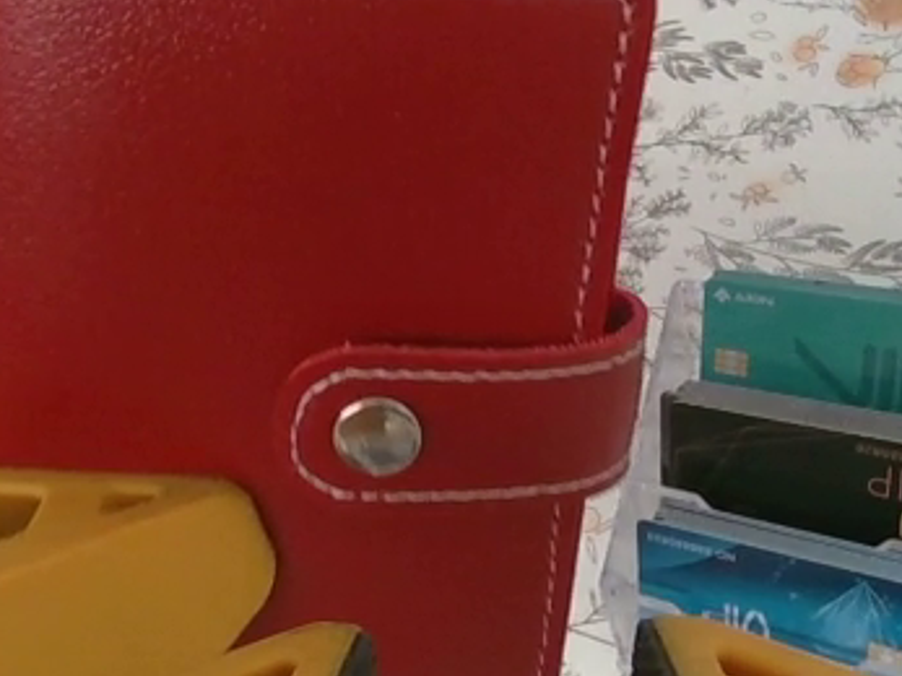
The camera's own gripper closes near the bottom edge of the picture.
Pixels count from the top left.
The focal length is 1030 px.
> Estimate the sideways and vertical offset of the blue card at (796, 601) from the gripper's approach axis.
Right: 3.3 inches; down: 5.3 inches
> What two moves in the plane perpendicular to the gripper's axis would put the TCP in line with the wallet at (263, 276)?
Left: 1.0 inches; up: 1.0 inches
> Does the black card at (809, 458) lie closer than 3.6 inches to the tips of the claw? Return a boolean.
False
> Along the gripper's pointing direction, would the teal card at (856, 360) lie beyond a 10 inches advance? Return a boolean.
False
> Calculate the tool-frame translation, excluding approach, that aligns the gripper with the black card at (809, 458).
Right: 3.5 inches; down: 4.0 inches
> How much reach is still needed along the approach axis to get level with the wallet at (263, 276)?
About 1.2 inches
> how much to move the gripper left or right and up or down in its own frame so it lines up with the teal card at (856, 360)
Right: 4.1 inches; down: 3.1 inches
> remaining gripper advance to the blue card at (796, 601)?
About 6.1 inches
